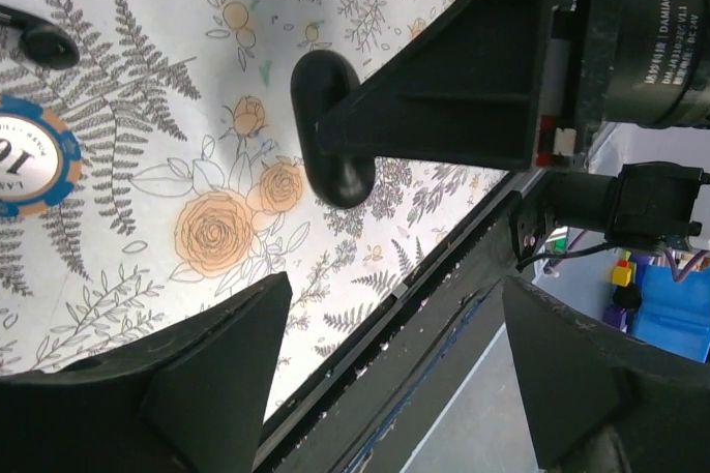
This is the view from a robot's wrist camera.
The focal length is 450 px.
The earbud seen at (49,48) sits 13 cm from the gripper's fingertips.
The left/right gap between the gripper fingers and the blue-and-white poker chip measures 13 cm to the left.
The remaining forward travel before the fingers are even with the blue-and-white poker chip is 3 cm.
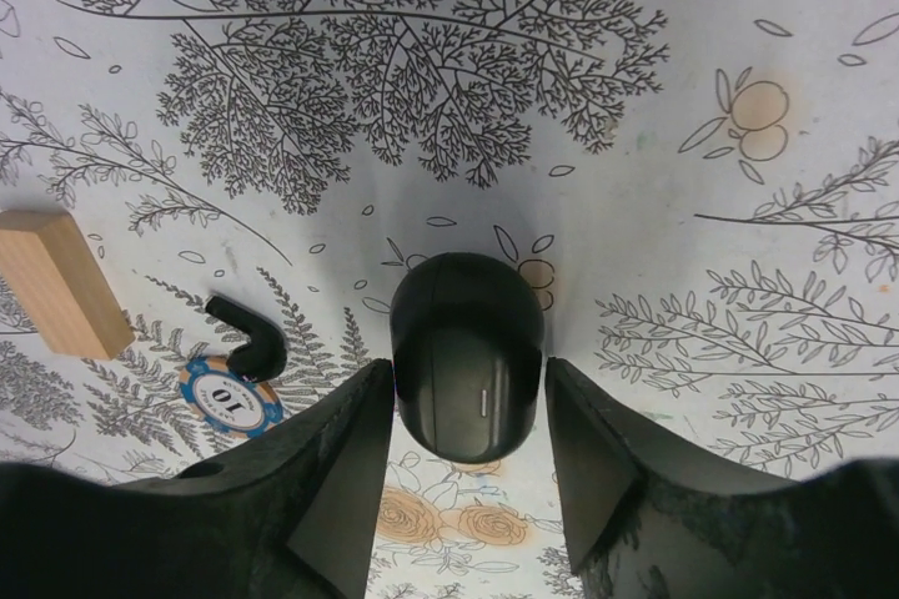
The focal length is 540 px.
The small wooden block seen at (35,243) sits 13 cm from the gripper's fingertips.
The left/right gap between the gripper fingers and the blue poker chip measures 9 cm to the left.
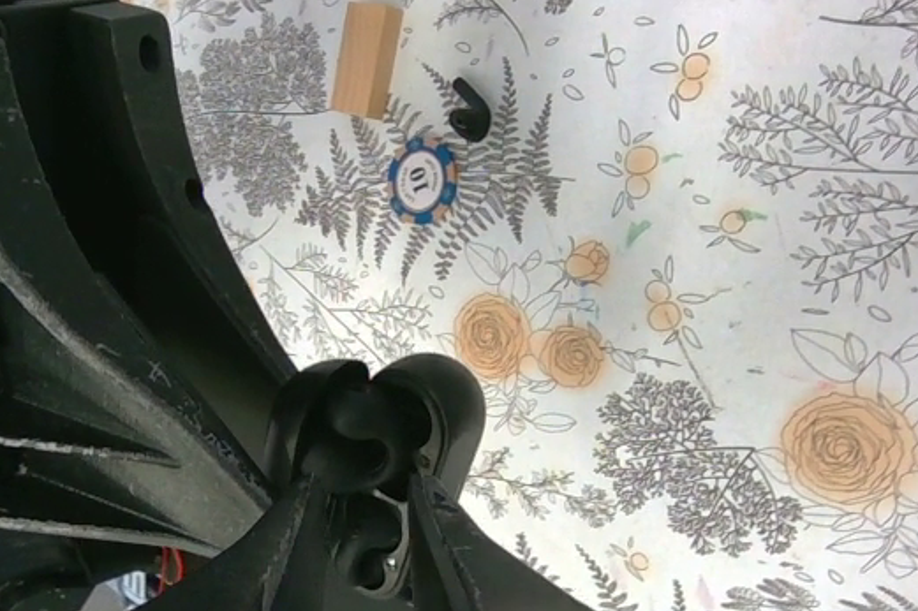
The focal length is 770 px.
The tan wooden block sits 28 cm from the gripper's fingertips.
